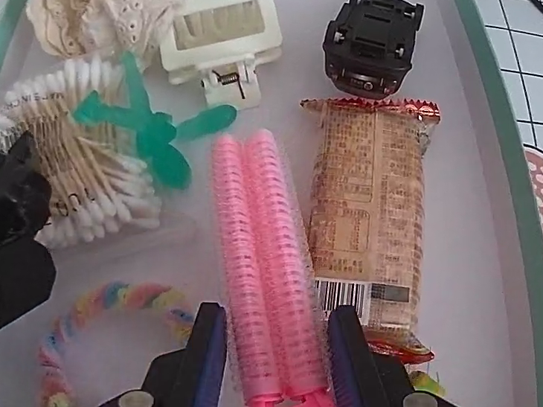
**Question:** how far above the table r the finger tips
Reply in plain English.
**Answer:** I'd estimate 1.4 inches.

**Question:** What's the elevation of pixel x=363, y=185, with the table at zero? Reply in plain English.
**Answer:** It's 1.0 inches up.

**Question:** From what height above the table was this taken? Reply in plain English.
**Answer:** The camera is at 6.6 inches.

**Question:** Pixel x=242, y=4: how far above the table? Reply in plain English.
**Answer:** Its height is 1.2 inches.

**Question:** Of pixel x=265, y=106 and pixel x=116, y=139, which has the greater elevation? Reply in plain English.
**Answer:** It's pixel x=116, y=139.

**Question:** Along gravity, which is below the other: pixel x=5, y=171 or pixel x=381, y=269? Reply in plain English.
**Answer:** It's pixel x=381, y=269.

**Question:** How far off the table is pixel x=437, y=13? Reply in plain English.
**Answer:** Its height is 0.0 inches.

